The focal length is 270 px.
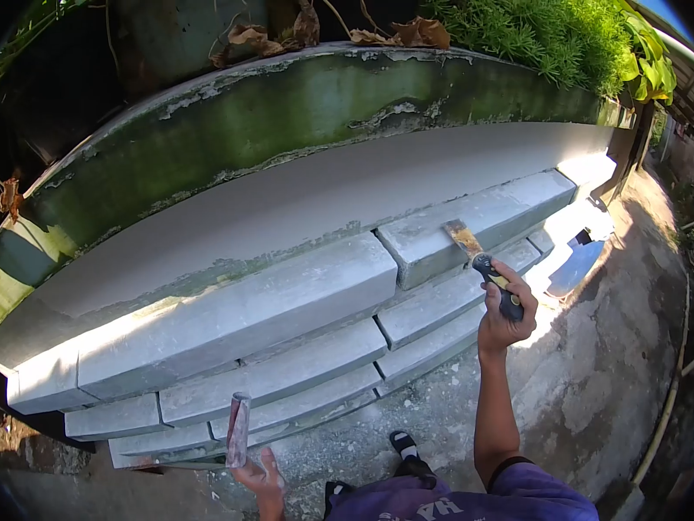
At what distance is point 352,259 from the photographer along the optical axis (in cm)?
38.6

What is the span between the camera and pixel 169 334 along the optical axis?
0.312 m

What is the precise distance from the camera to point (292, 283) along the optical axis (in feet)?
1.194

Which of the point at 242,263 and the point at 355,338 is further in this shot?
the point at 355,338

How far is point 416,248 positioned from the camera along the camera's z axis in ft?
1.280

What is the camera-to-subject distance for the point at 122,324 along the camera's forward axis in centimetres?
32.0

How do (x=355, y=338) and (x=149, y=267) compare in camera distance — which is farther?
(x=355, y=338)

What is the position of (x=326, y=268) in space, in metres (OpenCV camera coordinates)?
(-0.029, 0.011, 0.378)

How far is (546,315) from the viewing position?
163.7 centimetres

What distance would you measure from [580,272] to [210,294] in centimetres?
212.9

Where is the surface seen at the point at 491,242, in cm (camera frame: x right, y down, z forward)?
(27.5, -3.5, 45.4)

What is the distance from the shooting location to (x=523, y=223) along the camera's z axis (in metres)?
0.475

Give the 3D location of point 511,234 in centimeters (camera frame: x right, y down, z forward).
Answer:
(34.1, -5.5, 47.7)

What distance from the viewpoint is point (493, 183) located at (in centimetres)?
48.9

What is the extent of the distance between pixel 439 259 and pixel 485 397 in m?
0.239

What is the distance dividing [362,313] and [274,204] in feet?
1.138

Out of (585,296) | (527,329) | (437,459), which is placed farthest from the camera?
(585,296)

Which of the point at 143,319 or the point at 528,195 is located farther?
the point at 528,195

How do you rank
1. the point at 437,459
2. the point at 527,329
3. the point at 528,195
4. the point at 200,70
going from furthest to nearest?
1. the point at 437,459
2. the point at 528,195
3. the point at 527,329
4. the point at 200,70

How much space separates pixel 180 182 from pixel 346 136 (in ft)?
0.429

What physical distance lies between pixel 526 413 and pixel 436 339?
1.135 m

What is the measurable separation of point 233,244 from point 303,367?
1.113 ft

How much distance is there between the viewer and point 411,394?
138.2cm
